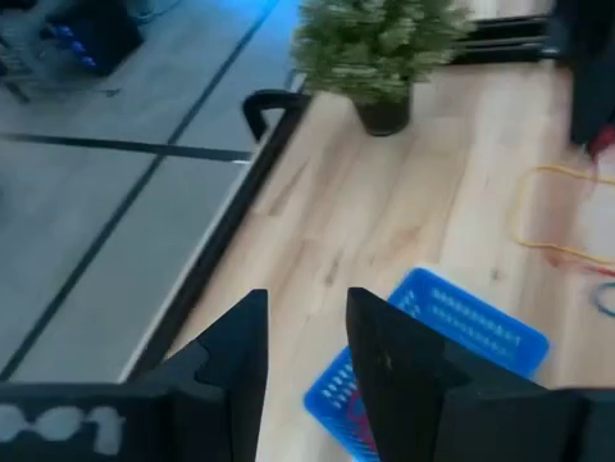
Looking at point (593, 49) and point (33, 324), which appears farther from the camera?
point (33, 324)

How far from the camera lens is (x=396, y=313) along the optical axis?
9.1 cm

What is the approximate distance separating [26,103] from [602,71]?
4.010 metres

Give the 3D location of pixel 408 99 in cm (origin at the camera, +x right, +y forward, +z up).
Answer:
(12.3, 52.4, 16.2)

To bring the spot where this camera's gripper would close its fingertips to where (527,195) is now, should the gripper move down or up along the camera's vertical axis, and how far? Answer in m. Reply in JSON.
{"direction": "up", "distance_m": 0.056}

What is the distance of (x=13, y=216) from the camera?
2.287 m

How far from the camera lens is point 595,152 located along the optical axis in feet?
0.540

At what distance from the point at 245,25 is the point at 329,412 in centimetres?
294.8

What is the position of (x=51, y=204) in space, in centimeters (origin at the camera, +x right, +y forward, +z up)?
(-145.2, 223.4, 14.9)

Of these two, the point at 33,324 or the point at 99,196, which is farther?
the point at 99,196

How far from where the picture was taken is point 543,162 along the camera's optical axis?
46.5 centimetres

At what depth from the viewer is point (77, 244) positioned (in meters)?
1.952

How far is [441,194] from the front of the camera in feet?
1.571

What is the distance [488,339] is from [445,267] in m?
0.090

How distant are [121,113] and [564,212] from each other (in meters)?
2.721

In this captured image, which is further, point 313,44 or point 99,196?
point 99,196

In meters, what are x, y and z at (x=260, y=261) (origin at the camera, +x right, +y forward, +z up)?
(-0.057, 0.495, -0.036)

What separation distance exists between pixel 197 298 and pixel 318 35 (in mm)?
321

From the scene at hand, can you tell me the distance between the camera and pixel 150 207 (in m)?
1.950

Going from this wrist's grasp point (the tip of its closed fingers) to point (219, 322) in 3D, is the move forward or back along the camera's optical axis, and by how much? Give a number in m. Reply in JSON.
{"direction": "back", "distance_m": 0.027}

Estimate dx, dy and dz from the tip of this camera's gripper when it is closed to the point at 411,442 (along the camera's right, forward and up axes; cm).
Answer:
(1.7, -3.8, -1.6)

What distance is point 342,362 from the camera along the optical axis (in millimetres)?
341

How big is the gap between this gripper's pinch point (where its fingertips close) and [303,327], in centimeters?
32.7

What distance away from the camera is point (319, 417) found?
1.032 feet

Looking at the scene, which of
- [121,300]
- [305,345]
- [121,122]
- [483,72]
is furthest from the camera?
[121,122]

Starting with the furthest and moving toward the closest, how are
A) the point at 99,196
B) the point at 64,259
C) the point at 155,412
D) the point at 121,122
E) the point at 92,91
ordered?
the point at 92,91, the point at 121,122, the point at 99,196, the point at 64,259, the point at 155,412

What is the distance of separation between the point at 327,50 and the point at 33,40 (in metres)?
3.462
